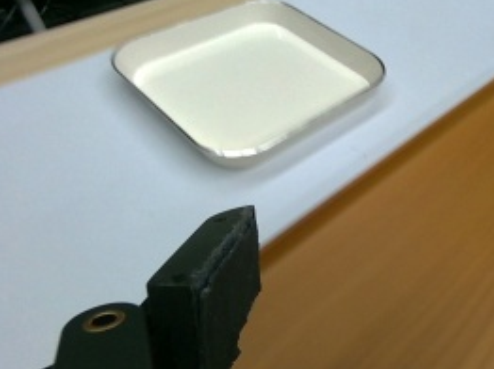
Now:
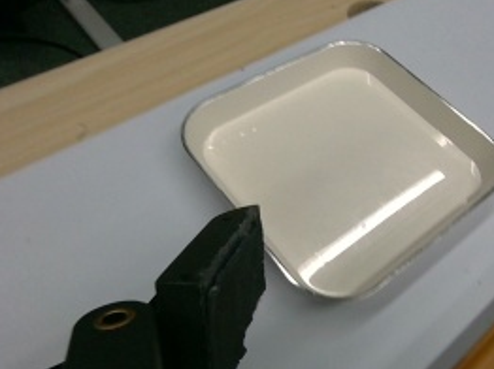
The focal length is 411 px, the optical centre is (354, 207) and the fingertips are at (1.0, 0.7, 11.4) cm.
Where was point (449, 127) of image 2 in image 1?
[342, 53]
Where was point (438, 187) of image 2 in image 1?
[331, 93]
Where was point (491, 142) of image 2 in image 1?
[373, 56]
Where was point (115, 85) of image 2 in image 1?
[64, 47]
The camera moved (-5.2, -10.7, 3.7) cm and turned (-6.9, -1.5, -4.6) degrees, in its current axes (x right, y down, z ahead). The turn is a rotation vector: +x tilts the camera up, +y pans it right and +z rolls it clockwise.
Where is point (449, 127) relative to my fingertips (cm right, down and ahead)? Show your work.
In image 1: (342, 53)
Lens distortion: small
Corrected for the turn = (342, 53) rotated by (6.9, 1.5, 4.6) degrees = (368, -6)
Disparity in y = -6 - 127 = -133 px
Pixels from centre = -6 - 207 = -213 px
Depth = (focal length * move down - pixels from centre * move ahead) / disparity = (411 * (-10.7) - (-213) * 3.7) / (-133) = (-4397.7 - (-788.1)) / (-133) = -3609.6 / (-133) = 27.1 cm
Right of the camera = (x - centre x) * depth / focal length = (449 - 354) * 27.1 / 411 = 6.3 cm
Down from the camera = (y - centre y) * depth / focal length = (127 - 207) * 27.1 / 411 = -5.3 cm
Offset = (right, down, depth) - fingertips = (6.3, -5.3, 27.1) - (1.0, 0.7, 11.4) = (5.3, -6.0, 15.7) cm
Would closing now pinch that exact spot? no
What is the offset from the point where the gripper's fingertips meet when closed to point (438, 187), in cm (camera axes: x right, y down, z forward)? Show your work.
In image 1: (331, 93)
Lens distortion: small
Corrected for the turn = (331, 93) rotated by (6.9, 1.5, 4.6) degrees = (353, 37)
Disparity in y = 37 - 187 = -150 px
Pixels from centre = 37 - 207 = -170 px
Depth = (focal length * move down - pixels from centre * move ahead) / disparity = (411 * (-10.7) - (-170) * 3.7) / (-150) = (-4397.7 - (-629)) / (-150) = -3768.7 / (-150) = 25.1 cm
Right of the camera = (x - centre x) * depth / focal length = (438 - 354) * 25.1 / 411 = 5.1 cm
Down from the camera = (y - centre y) * depth / focal length = (187 - 207) * 25.1 / 411 = -1.2 cm
Offset = (right, down, depth) - fingertips = (5.1, -1.2, 25.1) - (1.0, 0.7, 11.4) = (4.1, -1.9, 13.7) cm
Would closing now pinch that exact spot? no
